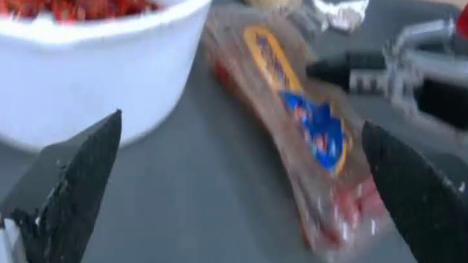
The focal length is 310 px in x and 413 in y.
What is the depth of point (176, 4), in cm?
29.4
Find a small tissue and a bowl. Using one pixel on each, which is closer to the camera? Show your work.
Small tissue: at (344, 16), depth ≈ 40.9 cm
Bowl: at (38, 80), depth ≈ 16.7 cm
Depths: 16.7 < 40.9
Closer: bowl
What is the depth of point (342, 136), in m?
0.23
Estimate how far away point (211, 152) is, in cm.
24.3
